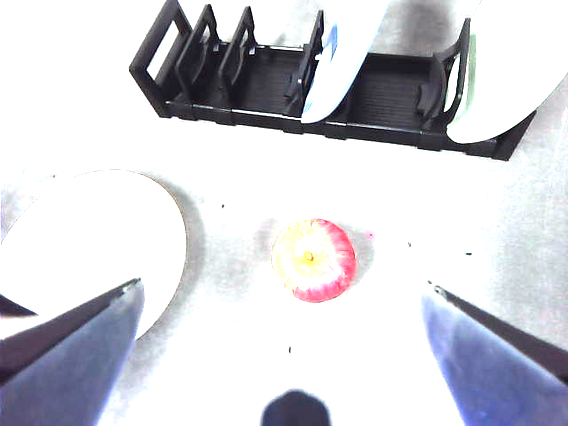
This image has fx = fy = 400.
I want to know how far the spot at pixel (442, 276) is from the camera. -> Close to 36.7 centimeters.
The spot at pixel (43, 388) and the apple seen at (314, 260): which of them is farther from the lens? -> It's the apple seen at (314, 260).
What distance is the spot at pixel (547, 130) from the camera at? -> Estimated at 41.8 centimeters.
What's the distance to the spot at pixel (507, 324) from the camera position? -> Its depth is about 10.4 centimeters.
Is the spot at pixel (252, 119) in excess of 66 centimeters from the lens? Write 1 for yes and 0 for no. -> 0
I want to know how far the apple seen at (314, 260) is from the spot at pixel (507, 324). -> Around 22.8 centimeters, point to point.
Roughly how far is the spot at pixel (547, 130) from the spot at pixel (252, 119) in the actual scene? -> 31.4 centimeters or so.
